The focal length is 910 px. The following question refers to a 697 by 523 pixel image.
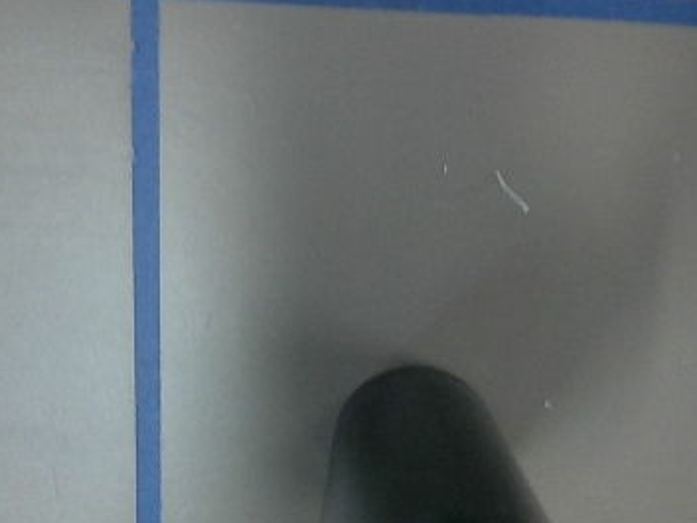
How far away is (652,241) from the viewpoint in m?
0.347

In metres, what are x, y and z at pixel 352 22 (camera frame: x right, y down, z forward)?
(0.002, -0.085, 0.335)

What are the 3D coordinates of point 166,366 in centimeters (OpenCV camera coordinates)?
(-7.1, 4.1, 35.7)

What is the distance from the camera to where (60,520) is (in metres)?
0.368

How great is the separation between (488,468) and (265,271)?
0.132 meters

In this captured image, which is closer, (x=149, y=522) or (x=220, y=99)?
(x=220, y=99)

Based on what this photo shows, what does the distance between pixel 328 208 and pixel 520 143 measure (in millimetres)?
75

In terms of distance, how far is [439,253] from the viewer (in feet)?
1.144

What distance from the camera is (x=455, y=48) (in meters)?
0.336

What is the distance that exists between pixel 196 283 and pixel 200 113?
0.207 ft

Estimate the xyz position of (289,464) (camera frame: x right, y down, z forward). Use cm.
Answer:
(-2.4, 8.2, 36.3)

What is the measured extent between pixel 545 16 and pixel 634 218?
0.081 metres

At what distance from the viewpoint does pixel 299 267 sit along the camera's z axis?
1.149ft

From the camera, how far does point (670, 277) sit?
349 mm

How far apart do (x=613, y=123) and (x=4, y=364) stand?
249 mm

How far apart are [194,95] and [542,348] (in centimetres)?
16.2

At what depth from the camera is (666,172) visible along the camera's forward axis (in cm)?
34.2

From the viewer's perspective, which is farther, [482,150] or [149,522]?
[149,522]

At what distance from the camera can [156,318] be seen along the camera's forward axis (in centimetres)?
35.4

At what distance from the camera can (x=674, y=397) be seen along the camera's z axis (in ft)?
1.171
